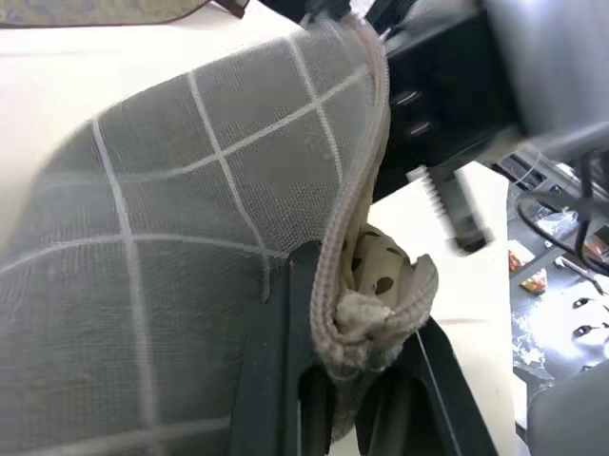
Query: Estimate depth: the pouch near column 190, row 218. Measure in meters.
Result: 0.103 m
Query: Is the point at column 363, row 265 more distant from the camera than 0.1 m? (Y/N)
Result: N
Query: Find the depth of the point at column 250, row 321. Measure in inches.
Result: 2.6 in
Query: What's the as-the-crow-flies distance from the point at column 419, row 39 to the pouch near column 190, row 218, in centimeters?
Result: 8.4 cm
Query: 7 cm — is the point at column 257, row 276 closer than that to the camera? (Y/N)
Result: N
